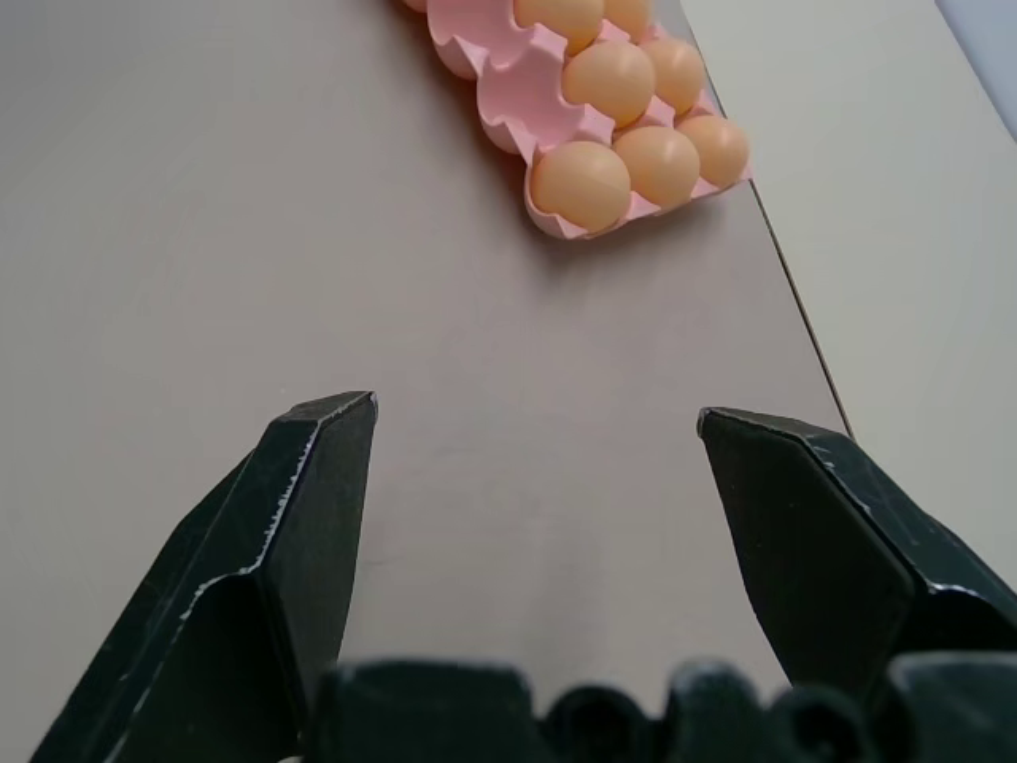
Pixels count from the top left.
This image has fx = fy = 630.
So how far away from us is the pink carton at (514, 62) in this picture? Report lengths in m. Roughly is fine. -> 0.27 m.
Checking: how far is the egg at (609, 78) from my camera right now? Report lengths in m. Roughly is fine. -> 0.28 m.
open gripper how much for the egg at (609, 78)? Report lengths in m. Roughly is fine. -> 0.04 m.
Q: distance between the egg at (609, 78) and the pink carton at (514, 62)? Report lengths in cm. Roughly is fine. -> 4 cm.
